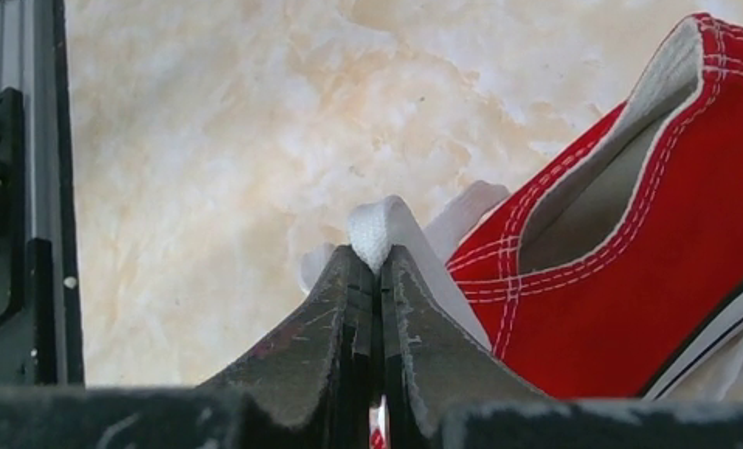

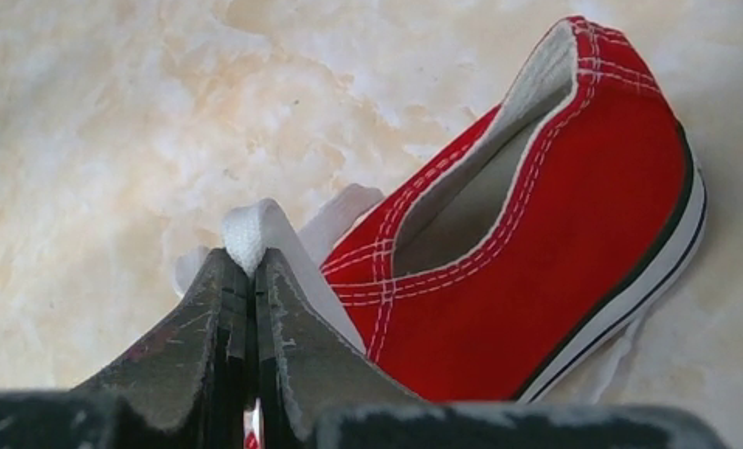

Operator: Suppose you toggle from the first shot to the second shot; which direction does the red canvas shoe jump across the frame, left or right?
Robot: Left
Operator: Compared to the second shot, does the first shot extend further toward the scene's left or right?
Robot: Left
